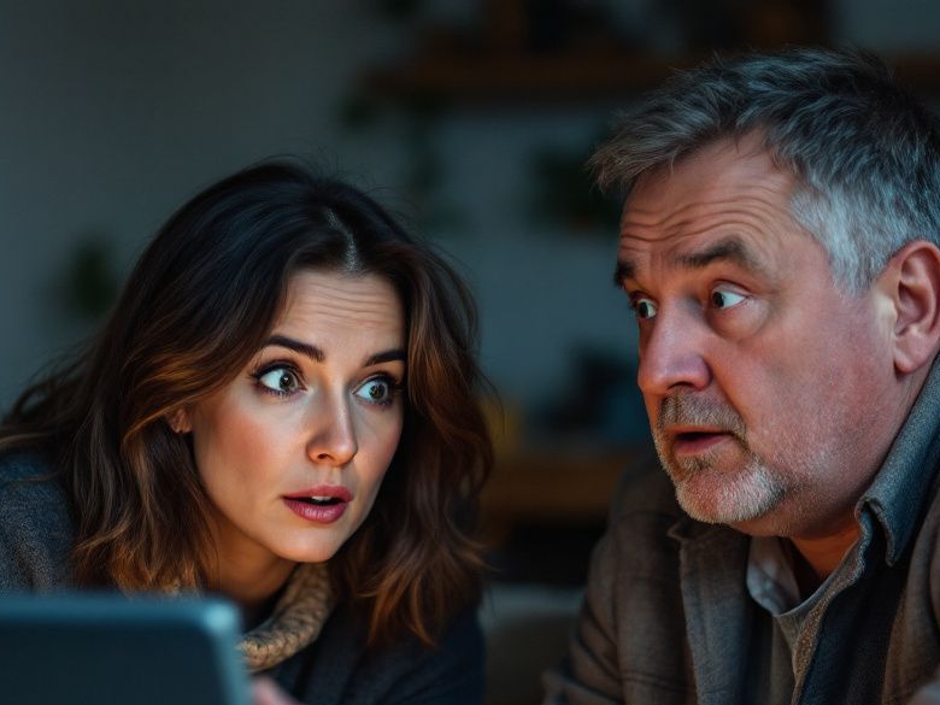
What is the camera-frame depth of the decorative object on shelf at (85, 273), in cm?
438.3
